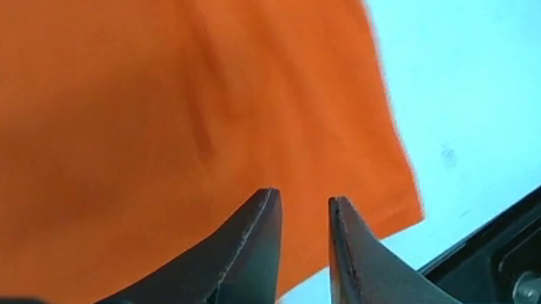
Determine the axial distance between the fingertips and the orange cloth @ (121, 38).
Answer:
Roughly 98 millimeters.
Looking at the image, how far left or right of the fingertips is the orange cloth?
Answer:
80 millimeters left.
